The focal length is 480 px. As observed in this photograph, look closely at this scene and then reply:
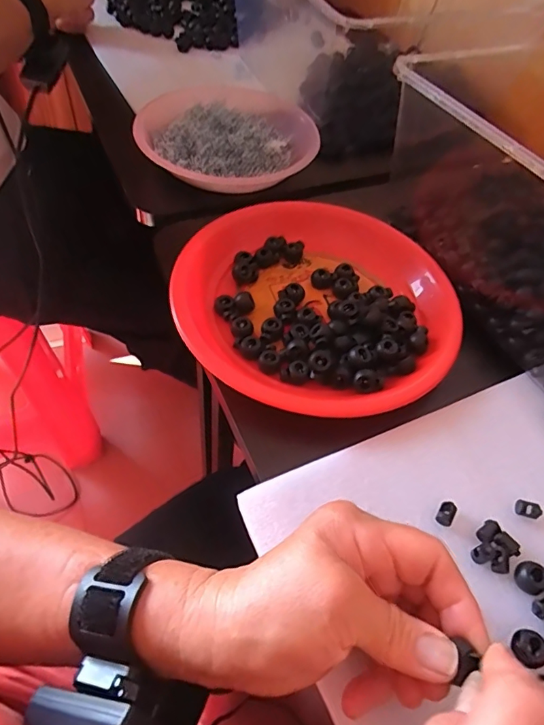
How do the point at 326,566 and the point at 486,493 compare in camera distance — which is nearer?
the point at 326,566

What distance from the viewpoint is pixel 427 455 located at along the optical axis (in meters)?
0.330

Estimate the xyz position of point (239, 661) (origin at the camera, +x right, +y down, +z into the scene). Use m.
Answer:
(-0.014, 0.127, 0.206)

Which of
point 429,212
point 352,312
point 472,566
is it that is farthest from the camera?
point 429,212

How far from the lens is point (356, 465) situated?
32.1cm

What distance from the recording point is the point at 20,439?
0.948m

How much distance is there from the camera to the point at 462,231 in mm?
445

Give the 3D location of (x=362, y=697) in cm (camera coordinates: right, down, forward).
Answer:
(4.2, 15.5, 22.4)

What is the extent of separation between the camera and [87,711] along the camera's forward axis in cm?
21.8

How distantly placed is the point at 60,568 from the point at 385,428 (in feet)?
0.710

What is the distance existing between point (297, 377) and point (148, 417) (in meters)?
0.885

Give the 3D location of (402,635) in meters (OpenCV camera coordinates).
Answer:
(0.056, 0.117, 0.208)

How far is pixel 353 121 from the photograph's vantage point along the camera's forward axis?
0.584 meters

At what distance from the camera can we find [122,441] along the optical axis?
1.131m

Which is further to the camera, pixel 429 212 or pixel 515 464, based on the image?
pixel 429 212

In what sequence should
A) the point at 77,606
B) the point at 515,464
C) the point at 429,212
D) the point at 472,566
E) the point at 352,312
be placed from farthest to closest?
the point at 429,212 > the point at 352,312 > the point at 515,464 > the point at 472,566 > the point at 77,606

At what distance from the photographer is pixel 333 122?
577mm

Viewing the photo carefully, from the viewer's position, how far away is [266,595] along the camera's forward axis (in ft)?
0.692

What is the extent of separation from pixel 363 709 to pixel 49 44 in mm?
640

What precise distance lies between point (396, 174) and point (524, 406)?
0.291 metres

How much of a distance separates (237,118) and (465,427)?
421mm

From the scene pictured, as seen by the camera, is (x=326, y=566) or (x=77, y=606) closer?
(x=326, y=566)

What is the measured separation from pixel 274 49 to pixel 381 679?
83.1 cm
